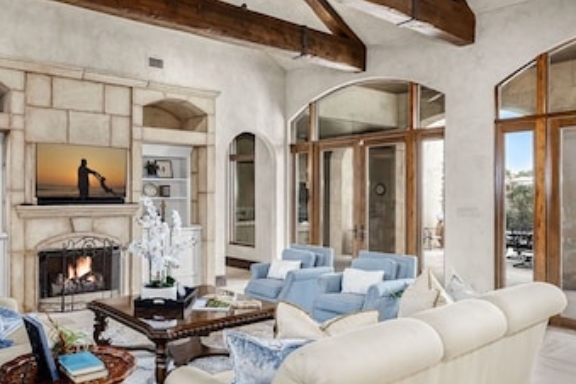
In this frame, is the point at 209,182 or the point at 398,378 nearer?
the point at 398,378

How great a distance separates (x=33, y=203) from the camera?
621 centimetres

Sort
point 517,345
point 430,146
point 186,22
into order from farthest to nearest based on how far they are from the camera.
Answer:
point 430,146 > point 186,22 > point 517,345

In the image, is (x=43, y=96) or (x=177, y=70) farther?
(x=177, y=70)

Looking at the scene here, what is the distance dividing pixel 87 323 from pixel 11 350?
3.26 metres

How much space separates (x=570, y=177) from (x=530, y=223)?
25.3 inches

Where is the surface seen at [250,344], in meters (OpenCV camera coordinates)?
(-0.16, 0.63, 2.17)

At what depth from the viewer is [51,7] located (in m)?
6.38

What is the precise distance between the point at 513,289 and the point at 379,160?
16.6 ft

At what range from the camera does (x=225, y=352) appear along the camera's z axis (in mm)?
4240

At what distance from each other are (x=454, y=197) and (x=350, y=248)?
6.67 feet

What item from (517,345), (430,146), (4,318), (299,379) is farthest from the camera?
(430,146)

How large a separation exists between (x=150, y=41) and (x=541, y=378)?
6.10 meters

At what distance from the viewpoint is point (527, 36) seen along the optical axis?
6.13m

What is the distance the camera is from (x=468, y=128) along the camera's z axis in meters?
6.69

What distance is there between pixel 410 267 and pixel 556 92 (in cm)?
255

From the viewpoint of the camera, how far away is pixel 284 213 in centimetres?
920

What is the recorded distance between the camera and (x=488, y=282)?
21.3 ft

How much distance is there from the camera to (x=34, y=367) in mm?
2323

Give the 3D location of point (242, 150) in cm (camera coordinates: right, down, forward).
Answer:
(-92, -81, 1020)

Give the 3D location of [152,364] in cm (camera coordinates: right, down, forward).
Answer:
(-111, 140, 422)

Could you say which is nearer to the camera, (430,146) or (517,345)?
(517,345)

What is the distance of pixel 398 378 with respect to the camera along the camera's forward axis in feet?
6.77
